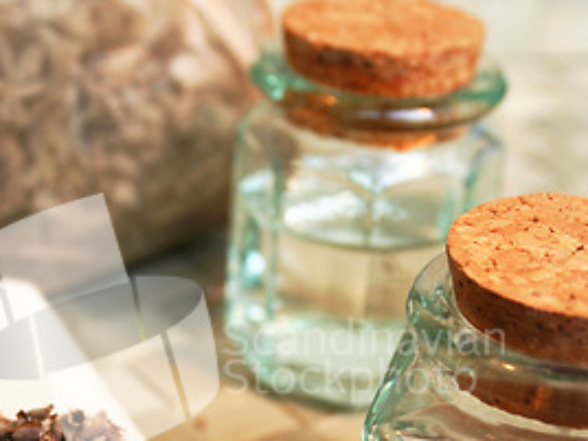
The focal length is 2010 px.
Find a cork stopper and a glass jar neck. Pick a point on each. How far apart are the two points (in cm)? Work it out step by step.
Cork stopper: pixel (382, 44), depth ≈ 34.6 cm
Glass jar neck: pixel (378, 108), depth ≈ 34.8 cm
Gap in the image plane ≈ 1.1 cm
Depth gap = 34.8 - 34.6 = 0.2 cm
Distance = sqrt(gap in the image plane^2 + depth gap^2) = sqrt(1.1^2 + 0.2^2) = 1.1 cm
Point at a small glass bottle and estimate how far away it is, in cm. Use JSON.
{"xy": [349, 207], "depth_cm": 36.7}
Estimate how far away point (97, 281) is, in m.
0.395
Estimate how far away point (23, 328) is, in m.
0.345
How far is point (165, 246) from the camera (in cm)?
40.8
